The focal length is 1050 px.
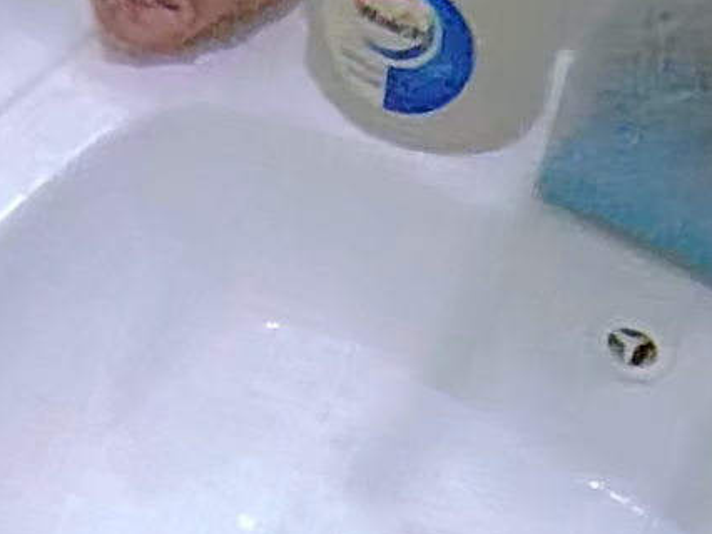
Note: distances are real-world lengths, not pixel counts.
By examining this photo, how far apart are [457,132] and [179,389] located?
15.3 cm

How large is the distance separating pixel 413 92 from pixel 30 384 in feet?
0.596

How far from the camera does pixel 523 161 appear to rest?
399 mm

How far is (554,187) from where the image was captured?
39.9cm

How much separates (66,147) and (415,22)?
0.142m

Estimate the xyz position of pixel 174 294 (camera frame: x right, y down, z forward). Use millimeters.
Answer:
(-76, 12, 438)

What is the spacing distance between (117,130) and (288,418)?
140 mm

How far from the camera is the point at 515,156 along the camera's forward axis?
0.399 metres

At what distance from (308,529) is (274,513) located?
1.6 cm

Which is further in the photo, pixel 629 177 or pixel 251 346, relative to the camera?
pixel 251 346

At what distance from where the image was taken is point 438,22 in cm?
36.6

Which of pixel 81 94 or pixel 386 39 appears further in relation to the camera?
pixel 81 94

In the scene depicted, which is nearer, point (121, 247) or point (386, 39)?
point (386, 39)

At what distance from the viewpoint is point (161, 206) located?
1.412 feet

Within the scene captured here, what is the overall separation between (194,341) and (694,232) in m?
0.198

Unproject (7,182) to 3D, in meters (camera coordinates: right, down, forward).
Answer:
(-0.133, -0.032, 0.395)

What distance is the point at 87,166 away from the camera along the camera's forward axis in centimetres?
41.2

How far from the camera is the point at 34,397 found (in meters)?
0.399

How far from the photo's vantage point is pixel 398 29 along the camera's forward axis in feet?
1.235

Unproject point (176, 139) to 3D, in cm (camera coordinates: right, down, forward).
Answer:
(-7.3, -5.2, 42.9)

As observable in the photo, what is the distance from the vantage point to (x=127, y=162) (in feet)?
1.381
